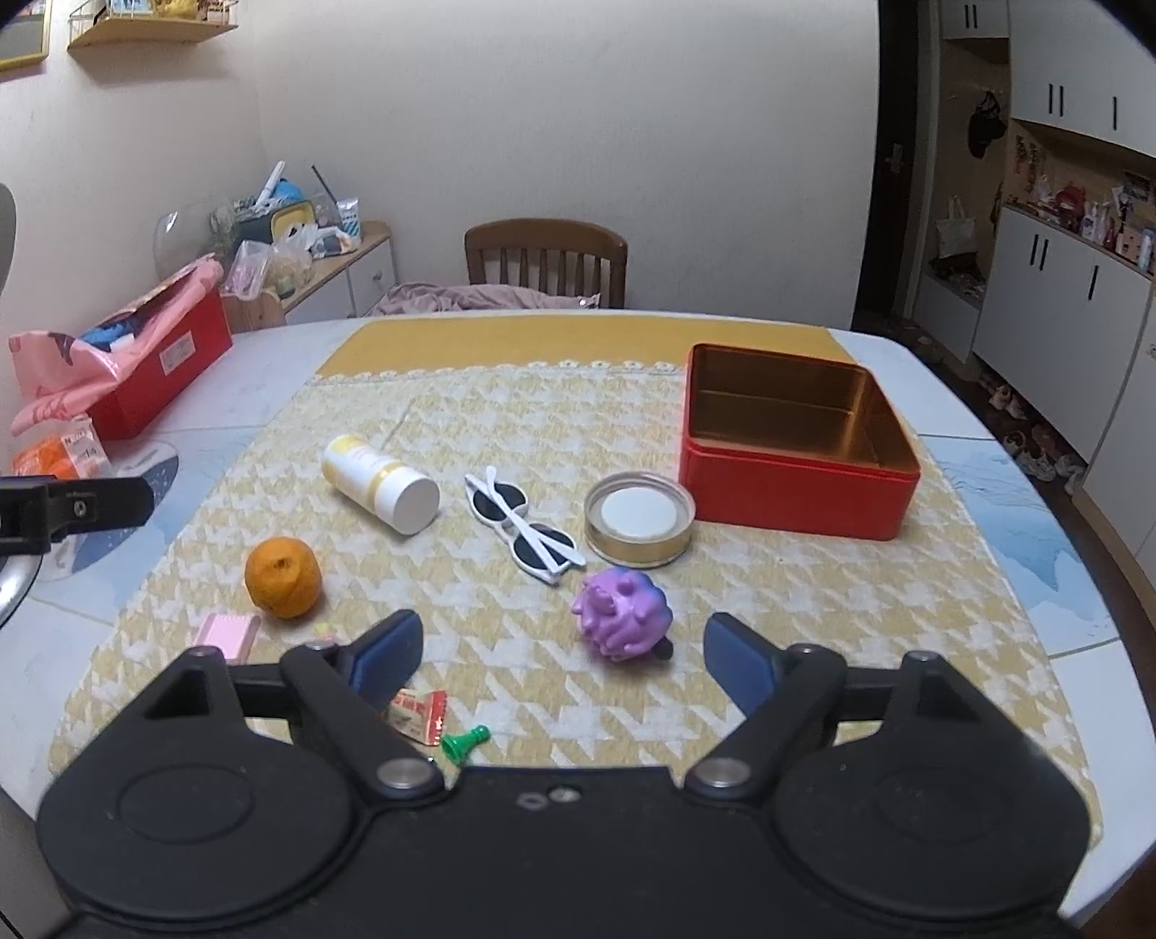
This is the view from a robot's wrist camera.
**Imagine sliding the gold jar lid at (640, 516) to where the purple toy at (623, 614) is: how far left/right, up/down and forward/back does it go, by the camera's axes? In cm, please.**
Left by 2.1 centimeters / down by 4.7 centimeters / back by 9.6 centimeters

**Is the purple toy at (623, 614) slimmer than 3 centimeters? Answer yes or no.**
No

